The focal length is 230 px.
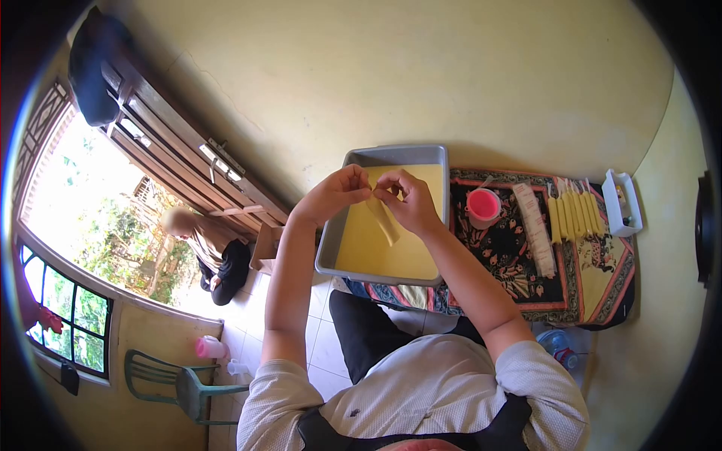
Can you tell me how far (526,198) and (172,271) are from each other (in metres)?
6.370

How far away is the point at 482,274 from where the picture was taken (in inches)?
14.72

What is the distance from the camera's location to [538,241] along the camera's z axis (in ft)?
1.602

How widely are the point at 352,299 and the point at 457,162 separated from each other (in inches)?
21.69

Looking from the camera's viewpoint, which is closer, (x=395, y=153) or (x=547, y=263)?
(x=547, y=263)

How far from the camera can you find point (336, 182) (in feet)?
1.335

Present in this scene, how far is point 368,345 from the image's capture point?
2.079ft

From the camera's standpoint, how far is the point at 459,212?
2.004 ft

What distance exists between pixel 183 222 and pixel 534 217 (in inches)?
76.99

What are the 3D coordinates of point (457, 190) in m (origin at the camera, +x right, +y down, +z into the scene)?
(0.282, -0.110, 0.642)

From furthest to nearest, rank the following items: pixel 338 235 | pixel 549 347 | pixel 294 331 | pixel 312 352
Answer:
pixel 312 352
pixel 549 347
pixel 338 235
pixel 294 331

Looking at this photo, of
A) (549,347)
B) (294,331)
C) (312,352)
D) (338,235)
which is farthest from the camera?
(312,352)

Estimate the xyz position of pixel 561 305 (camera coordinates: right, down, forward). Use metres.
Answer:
(0.521, 0.204, 0.407)

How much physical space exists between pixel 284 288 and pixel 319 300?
1011 millimetres

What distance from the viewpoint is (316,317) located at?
1.342 meters

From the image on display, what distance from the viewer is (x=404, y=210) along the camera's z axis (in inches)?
15.49

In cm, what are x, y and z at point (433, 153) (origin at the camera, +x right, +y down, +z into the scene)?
(19.9, -20.7, 60.1)

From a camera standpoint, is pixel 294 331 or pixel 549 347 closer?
pixel 294 331

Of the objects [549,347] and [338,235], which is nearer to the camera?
[338,235]

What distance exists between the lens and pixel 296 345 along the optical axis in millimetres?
423

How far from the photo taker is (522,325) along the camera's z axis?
1.094 ft

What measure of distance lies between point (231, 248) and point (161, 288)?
13.800 feet

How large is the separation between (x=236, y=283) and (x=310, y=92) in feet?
5.105
